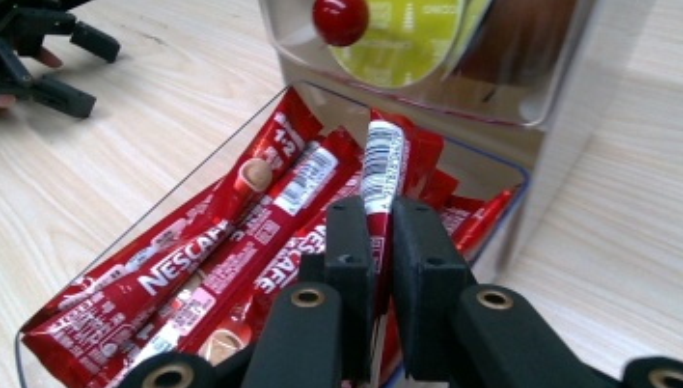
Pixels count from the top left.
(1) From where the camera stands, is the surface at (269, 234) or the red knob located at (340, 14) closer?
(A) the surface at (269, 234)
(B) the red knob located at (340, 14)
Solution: (B)
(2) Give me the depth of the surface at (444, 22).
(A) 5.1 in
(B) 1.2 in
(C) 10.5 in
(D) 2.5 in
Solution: (A)
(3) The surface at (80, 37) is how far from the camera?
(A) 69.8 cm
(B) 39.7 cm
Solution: (B)
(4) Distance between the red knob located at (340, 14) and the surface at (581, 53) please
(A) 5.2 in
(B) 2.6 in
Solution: (B)
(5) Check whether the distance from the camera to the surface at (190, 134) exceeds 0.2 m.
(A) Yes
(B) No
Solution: (A)
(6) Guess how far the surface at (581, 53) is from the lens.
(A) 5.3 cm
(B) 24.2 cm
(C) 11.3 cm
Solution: (C)
